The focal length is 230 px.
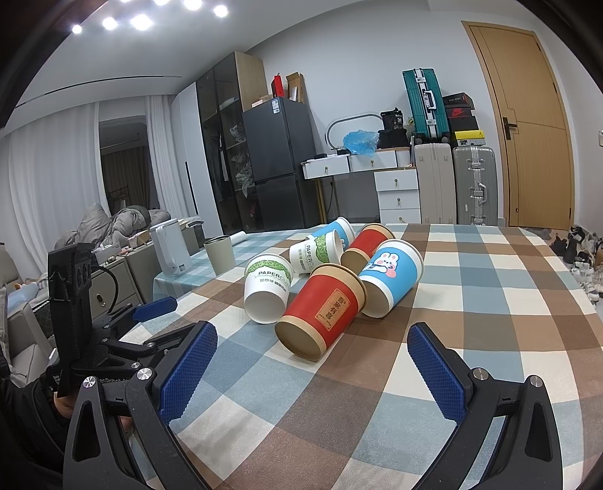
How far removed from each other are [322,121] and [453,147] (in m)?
1.947

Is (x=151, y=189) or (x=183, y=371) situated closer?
(x=183, y=371)

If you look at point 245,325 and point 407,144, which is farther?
point 407,144

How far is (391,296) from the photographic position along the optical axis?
9.53 inches

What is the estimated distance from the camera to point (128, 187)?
3.399m

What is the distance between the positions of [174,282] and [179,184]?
353.6 centimetres

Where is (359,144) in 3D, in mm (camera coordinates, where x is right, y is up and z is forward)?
(682, 1621, 2927)

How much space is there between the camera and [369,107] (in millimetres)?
2737

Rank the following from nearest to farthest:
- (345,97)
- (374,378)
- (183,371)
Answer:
(183,371) < (374,378) < (345,97)

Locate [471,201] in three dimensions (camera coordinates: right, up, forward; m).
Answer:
(2.132, 0.774, 2.471)

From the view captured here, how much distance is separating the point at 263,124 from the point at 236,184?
1.032 meters

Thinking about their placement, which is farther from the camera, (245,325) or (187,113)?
(187,113)

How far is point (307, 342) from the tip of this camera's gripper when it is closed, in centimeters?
8.3

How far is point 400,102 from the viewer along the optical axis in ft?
8.363

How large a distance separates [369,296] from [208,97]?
4126 millimetres

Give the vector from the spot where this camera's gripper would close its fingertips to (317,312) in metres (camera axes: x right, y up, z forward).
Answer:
(0.005, -0.012, 0.081)

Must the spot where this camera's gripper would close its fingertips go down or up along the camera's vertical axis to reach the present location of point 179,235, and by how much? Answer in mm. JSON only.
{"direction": "up", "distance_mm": 142}

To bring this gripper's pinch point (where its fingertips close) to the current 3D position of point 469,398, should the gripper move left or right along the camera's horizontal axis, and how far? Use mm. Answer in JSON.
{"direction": "right", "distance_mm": 52}

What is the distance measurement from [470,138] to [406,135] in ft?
3.087

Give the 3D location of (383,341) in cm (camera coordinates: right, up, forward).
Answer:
(7.6, -8.6, 22.5)

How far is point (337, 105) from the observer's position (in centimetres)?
286.4

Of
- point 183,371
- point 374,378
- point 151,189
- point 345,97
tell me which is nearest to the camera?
point 183,371

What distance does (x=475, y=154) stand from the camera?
2.210 metres

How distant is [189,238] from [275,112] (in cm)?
220.4

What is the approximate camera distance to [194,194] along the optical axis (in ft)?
11.643

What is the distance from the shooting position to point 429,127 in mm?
2480

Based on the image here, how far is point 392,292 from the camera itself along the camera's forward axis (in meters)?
0.244
